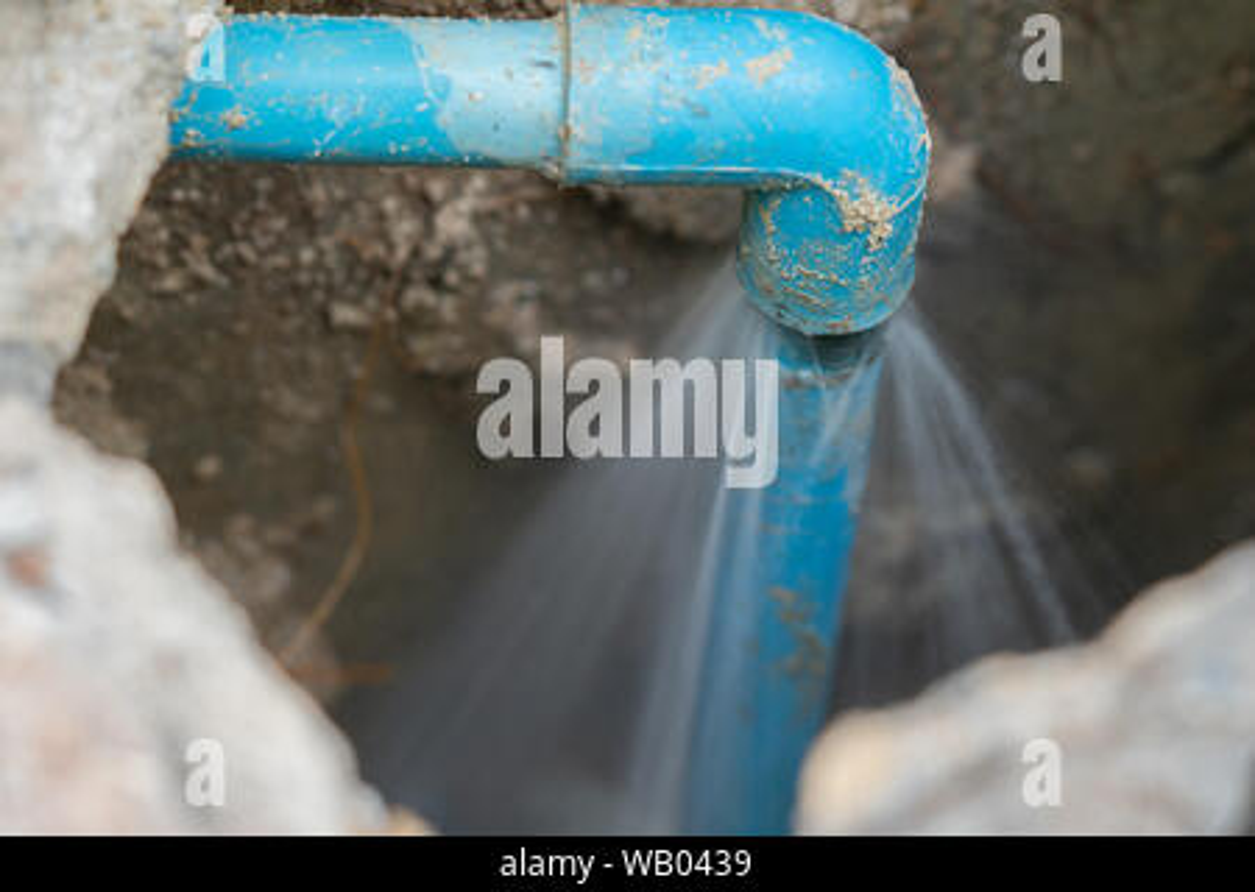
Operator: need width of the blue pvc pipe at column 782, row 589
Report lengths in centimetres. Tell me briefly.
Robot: Just about 3.1 centimetres.
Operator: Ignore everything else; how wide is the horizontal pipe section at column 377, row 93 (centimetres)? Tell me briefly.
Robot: roughly 2.7 centimetres
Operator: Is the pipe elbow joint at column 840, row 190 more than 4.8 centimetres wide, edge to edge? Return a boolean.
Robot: False
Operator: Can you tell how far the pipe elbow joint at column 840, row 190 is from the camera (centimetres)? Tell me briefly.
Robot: 40.9 centimetres.
